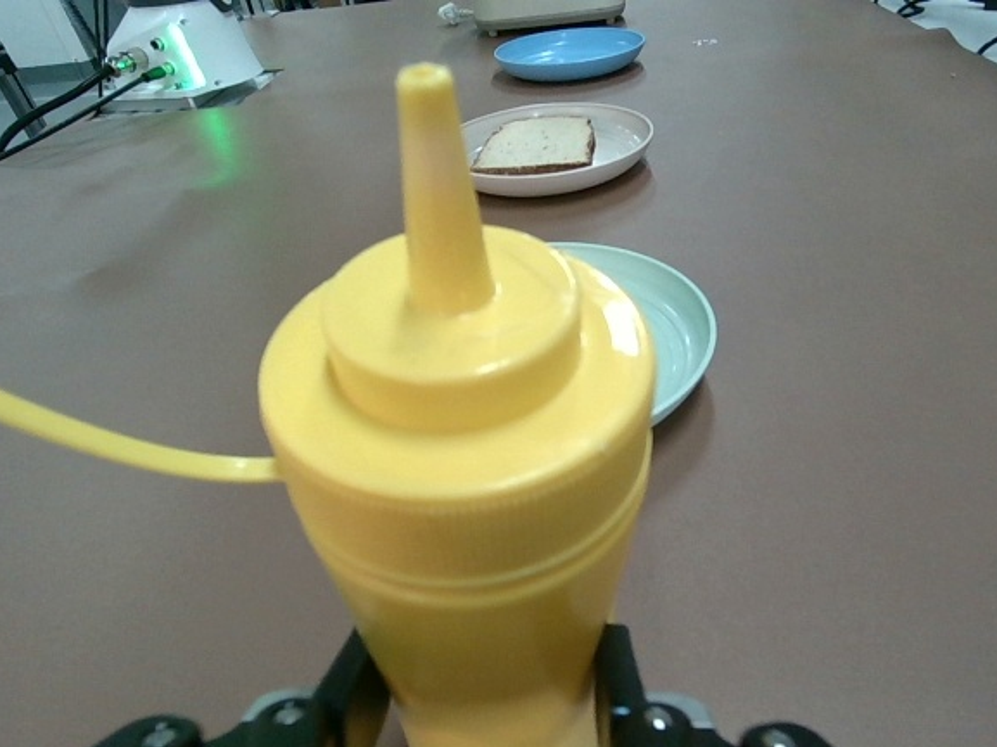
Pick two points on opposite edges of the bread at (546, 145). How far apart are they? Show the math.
Actual size ≈ 10.5 cm
Opposite edges: (484, 145), (595, 145)
Size in pixels = 595 − 484 = 111 px
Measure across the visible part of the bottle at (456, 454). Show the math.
Actual size ≈ 5.8 cm
Opposite edges: (303, 526), (653, 362)
Size in pixels = √((653 − 303)² + (526 − 362)²) = 387 px
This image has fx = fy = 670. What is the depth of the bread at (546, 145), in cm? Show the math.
Depth = focal length × actual size ÷ size in pixels = 670 × 10.5 ÷ 111 = 63.4 cm
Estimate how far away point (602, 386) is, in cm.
9.4
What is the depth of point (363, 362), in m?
0.087
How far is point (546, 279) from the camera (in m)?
0.100
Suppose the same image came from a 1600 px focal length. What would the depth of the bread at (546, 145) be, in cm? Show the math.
Depth = focal length × actual size ÷ size in pixels = 1600 × 10.5 ÷ 111 = 151.4 cm
